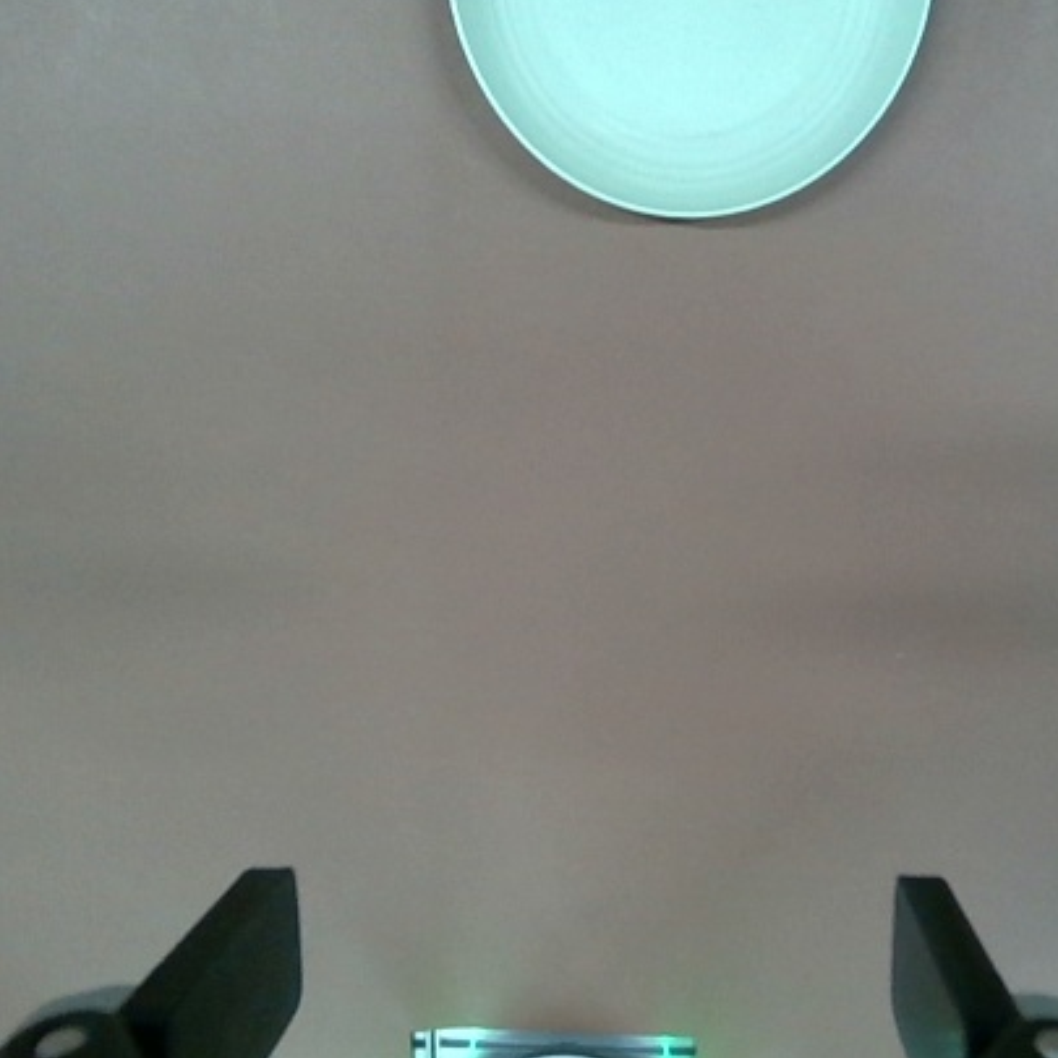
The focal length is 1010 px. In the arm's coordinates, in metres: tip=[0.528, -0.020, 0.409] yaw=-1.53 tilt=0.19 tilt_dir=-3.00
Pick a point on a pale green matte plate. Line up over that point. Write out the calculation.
Pale green matte plate: pixel (693, 53)
Where the gripper would land: (630, 416)
Gap right in the image ≈ 0.034 m
Gap up in the image ≈ 0.181 m
Image right, in the arm's axes = (cos(yaw), sin(yaw)) = (cos(-1.53), sin(-1.53)) = (0.041, -0.999)
Image up, in the arm's axes = (-sin(yaw), cos(yaw)) = (0.999, 0.041)
Move = gap right × image right + gap up × image up = 0.034 × (0.041, -0.999) + 0.181 × (0.999, 0.041) = (0.182, -0.027) m
Target = tip + move = (0.528, -0.020) + (0.182, -0.027) = (0.710, -0.047) m
Length of the move = √(0.182² + (-0.027)²) = 0.184 m
Lined up before moving (within 0.02 m)? 0.184 ≥ 0.02, so no
